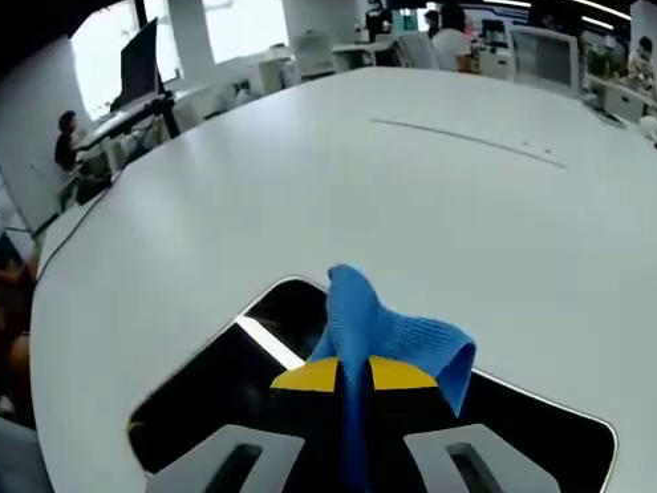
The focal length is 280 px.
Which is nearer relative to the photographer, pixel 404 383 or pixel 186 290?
pixel 404 383

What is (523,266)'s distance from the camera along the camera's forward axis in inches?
6.24

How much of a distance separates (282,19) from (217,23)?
134.7cm

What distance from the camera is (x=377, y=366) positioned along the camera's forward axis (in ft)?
0.319

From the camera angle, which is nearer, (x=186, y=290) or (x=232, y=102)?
(x=186, y=290)

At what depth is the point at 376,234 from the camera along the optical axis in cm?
20.7

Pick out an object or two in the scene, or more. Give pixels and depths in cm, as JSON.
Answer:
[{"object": "blue cleaning cloth", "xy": [378, 336], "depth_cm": 11.7}]

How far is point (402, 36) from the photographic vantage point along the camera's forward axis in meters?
1.518

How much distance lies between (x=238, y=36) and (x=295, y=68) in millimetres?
2233

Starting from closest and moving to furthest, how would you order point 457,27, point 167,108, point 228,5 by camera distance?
point 167,108
point 457,27
point 228,5

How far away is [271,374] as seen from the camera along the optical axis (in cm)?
13.2

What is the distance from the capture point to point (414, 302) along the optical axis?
157mm

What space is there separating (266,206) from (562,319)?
25.7 centimetres

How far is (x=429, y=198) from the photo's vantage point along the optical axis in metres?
0.231

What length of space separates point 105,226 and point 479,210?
17.82 inches

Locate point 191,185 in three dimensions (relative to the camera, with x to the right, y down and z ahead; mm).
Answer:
(-181, -78, 333)

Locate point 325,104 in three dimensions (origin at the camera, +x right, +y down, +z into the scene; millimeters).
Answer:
(-7, -299, 540)

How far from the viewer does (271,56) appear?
3559 mm
